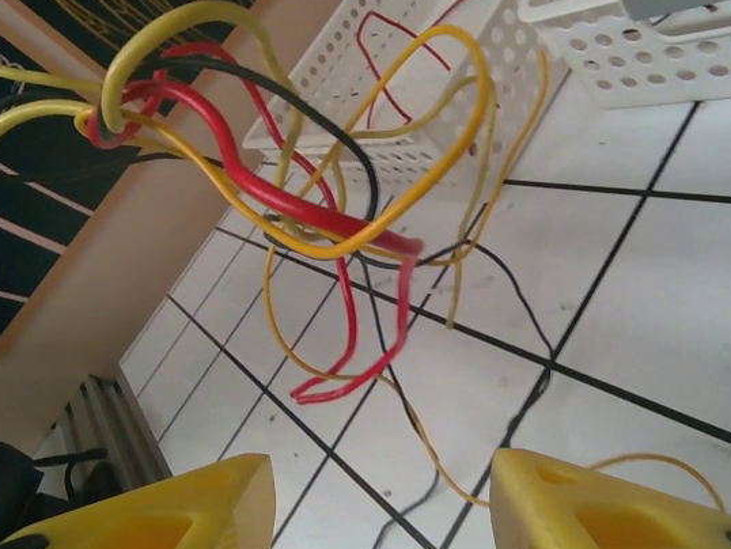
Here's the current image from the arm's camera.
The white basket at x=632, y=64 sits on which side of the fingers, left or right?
right
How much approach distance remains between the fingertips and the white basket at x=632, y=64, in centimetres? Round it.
approx. 22 cm
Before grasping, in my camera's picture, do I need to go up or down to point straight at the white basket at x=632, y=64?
up
